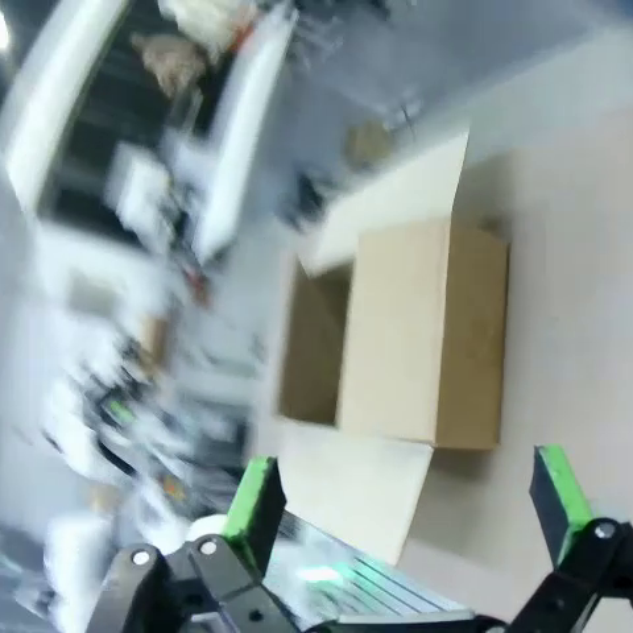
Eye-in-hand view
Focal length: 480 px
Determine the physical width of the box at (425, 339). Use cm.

around 18.3 centimetres

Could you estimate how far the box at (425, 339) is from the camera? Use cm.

around 49.2 centimetres

